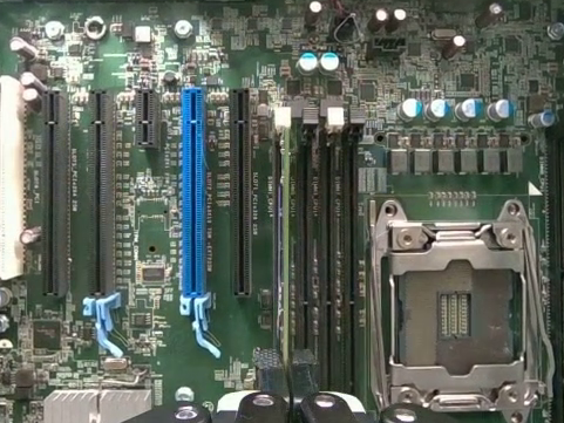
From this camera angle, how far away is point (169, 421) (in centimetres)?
8.7

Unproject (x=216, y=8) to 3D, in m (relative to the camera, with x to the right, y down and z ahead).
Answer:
(-0.030, -0.094, 0.207)

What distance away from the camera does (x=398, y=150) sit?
207 millimetres

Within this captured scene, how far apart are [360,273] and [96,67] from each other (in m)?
0.152

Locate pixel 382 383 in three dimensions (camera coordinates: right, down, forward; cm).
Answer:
(4.5, 7.7, 21.2)

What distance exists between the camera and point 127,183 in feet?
0.677

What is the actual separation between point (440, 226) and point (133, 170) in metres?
0.141

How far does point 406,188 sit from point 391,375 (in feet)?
0.277

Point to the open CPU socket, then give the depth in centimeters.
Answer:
[459,309], 21.3 centimeters

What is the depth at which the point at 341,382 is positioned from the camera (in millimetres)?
210

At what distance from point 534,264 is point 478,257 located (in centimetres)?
2.8

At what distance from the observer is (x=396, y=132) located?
8.35 inches

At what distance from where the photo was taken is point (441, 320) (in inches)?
8.38

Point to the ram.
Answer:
(287,234)

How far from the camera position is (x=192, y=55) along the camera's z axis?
0.678ft

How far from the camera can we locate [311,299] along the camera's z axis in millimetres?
209
